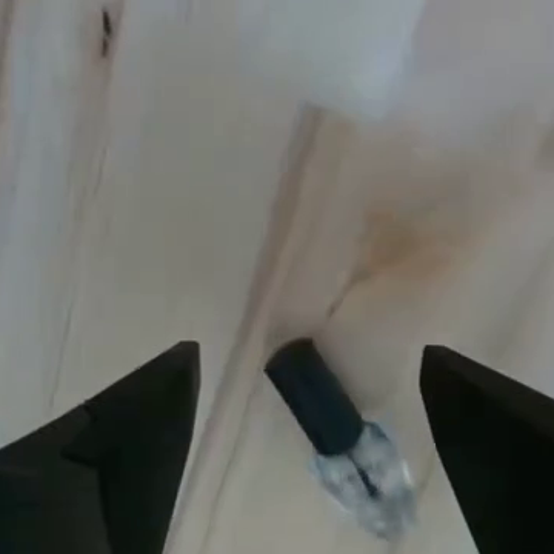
Q1. Quick one: in the hand's frame, is the black cap up or down from the tool line, and how far (centimetres)? Round it.
A1. down 2 centimetres

Q2. would 1 centimetre of forward travel leave the gripper short of the black cap
Answer yes or no.
A2. yes

